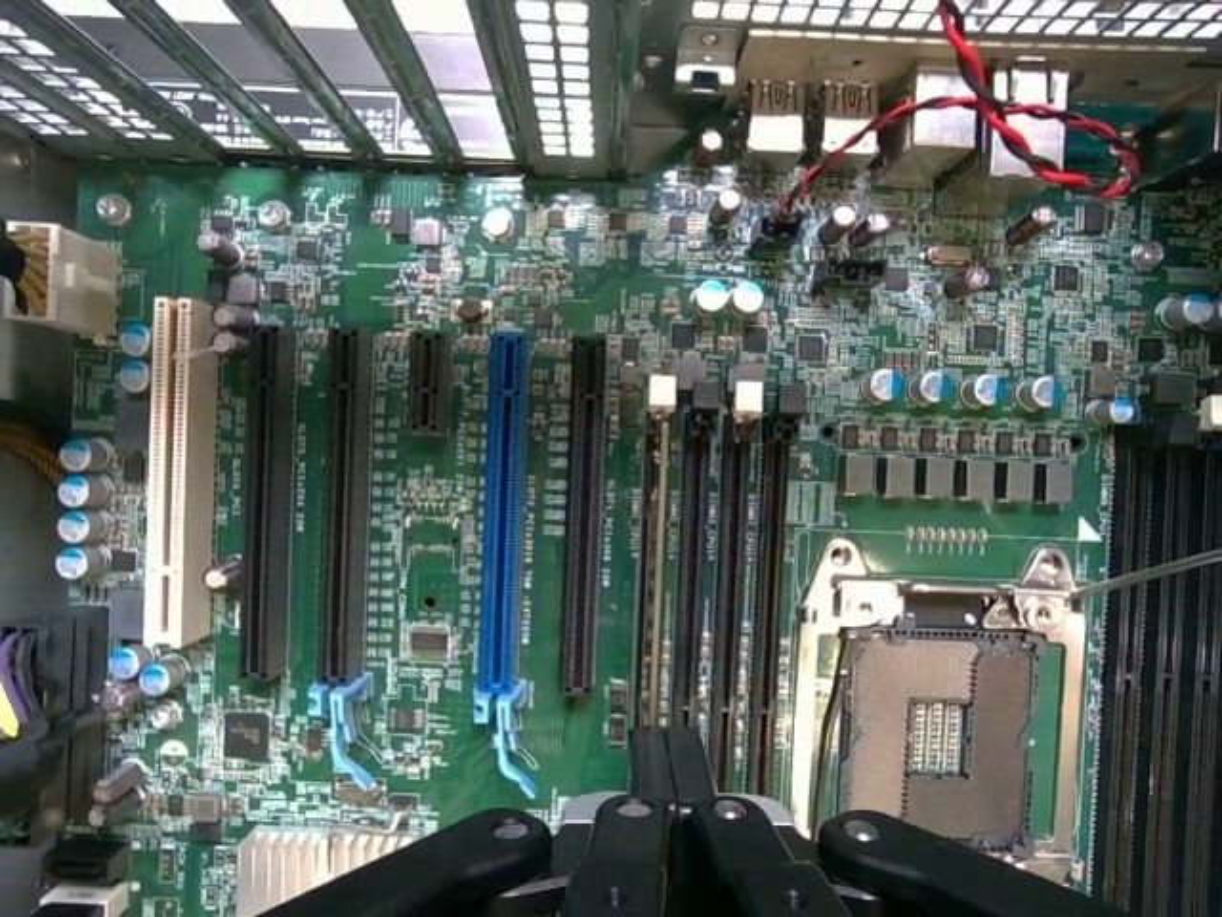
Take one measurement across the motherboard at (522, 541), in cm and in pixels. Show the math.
Real span: about 27.0 cm
Edge pixels: (77, 543), (1104, 539)
Span in pixels = sqrt((1104 - 77)^2 + (543 - 539)^2) = 1027 px
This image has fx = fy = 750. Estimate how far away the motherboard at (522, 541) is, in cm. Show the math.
Depth = focal length * real span / span in pixels = 750 * 27.0 / 1027 = 19.7 cm
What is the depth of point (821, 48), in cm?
16.4
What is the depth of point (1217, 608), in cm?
19.5
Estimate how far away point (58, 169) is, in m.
0.19
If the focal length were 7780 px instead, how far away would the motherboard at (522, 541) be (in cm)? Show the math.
Depth = focal length * real span / span in pixels = 7780 * 27.0 / 1027 = 204.5 cm
